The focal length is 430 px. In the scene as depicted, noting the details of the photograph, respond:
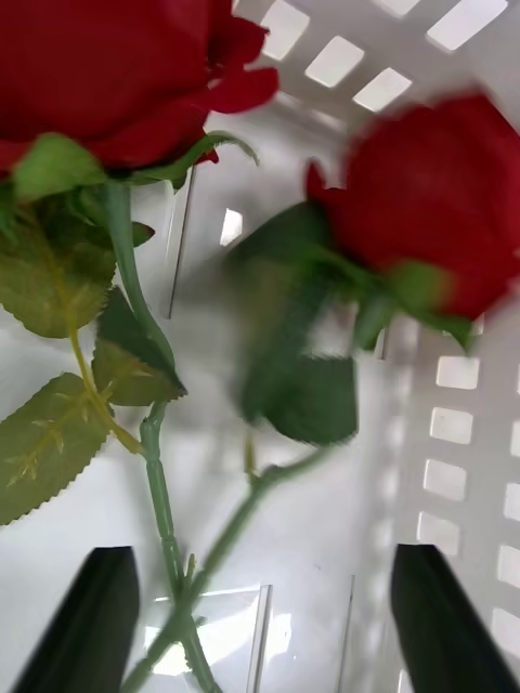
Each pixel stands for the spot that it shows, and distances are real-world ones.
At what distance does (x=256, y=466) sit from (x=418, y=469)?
0.084m

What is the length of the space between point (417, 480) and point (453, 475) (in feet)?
0.061

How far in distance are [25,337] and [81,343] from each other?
0.060ft

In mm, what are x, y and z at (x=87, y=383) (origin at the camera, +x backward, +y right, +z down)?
(-149, -58, 13)

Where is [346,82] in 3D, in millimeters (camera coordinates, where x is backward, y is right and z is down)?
(-180, 39, -113)

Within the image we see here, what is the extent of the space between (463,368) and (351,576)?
0.112m

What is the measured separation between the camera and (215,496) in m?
0.176

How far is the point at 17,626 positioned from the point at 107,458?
2.38 inches

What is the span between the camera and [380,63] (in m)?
0.168

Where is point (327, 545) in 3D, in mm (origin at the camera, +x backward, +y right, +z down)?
(-196, 34, 91)

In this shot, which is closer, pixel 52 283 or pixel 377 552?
pixel 52 283

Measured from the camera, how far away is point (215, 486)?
17.6 cm

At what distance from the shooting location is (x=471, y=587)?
7.13 inches

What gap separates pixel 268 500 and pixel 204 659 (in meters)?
0.068

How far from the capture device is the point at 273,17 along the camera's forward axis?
0.152 metres

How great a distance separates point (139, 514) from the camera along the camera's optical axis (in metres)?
0.158

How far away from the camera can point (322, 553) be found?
7.65 inches

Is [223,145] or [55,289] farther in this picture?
[223,145]

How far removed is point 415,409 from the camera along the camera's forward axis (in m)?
0.216

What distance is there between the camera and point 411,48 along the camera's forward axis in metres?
0.159
